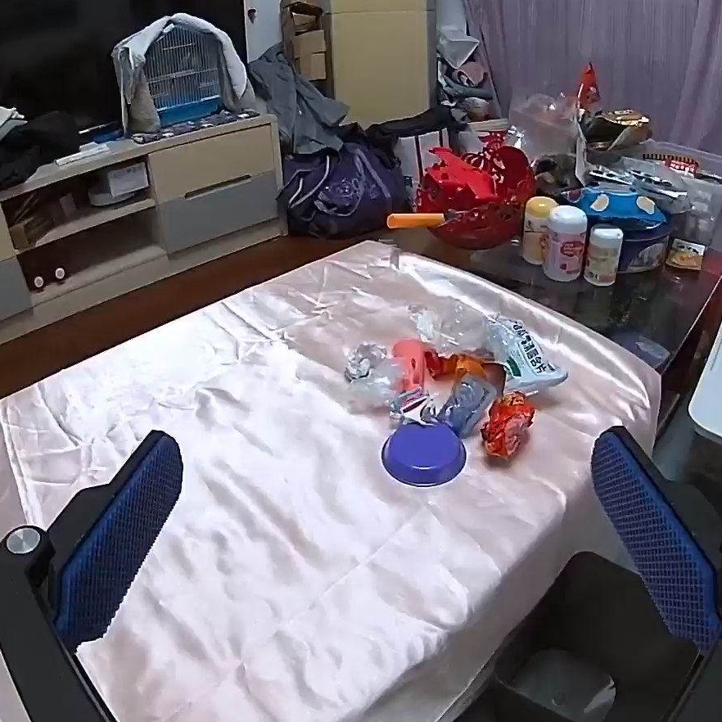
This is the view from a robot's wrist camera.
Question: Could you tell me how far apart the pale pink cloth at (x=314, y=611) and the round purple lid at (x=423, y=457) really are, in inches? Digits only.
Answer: 6.7

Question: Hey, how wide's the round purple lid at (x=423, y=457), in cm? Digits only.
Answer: 7.4

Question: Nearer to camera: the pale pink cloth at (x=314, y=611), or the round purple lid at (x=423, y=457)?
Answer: pale pink cloth

